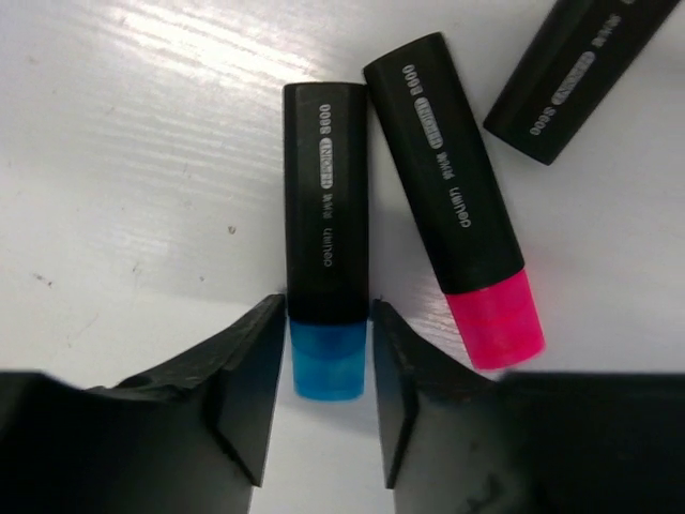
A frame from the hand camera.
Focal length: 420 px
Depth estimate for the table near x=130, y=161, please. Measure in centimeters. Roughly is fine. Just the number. 14
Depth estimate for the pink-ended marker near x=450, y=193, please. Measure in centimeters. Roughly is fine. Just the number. 12
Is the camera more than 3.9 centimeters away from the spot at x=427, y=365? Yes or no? Yes.
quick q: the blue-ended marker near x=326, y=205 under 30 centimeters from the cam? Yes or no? Yes.
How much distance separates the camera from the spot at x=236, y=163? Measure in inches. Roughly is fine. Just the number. 5
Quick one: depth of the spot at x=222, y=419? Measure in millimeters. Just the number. 79
